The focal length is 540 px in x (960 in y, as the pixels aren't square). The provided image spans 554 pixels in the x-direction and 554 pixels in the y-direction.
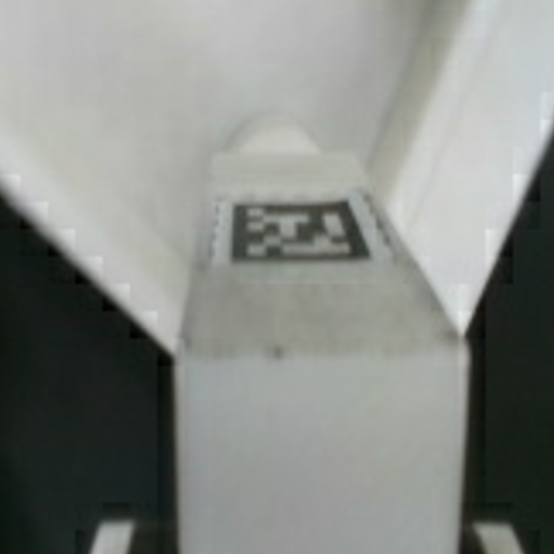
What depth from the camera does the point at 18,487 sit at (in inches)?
6.43

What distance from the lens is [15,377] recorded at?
0.519ft

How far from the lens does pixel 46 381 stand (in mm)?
159

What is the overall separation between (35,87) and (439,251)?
0.108 metres

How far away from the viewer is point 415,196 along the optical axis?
0.130m

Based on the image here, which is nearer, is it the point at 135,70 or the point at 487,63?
the point at 487,63

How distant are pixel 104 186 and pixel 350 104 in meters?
0.069

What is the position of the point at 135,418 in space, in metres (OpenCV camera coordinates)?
(-0.043, 0.024, 0.163)

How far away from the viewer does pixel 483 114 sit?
128 millimetres

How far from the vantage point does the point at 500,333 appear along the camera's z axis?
0.545 ft

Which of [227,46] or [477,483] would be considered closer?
[227,46]

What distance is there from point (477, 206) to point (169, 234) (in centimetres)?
8.2

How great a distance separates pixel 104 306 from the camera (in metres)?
0.157

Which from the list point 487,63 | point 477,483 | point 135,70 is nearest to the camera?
point 487,63

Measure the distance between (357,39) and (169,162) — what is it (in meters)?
0.055

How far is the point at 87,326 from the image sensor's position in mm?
157

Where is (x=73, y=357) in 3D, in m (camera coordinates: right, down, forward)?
(-0.060, 0.013, 0.159)

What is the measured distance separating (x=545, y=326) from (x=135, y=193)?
0.125m

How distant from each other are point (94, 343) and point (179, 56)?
0.176ft

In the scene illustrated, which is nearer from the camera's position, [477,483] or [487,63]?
[487,63]

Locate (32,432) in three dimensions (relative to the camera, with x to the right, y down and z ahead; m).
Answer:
(-0.073, 0.026, 0.161)

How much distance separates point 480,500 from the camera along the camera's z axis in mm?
174

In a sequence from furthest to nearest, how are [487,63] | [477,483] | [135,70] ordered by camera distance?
[477,483] > [135,70] > [487,63]
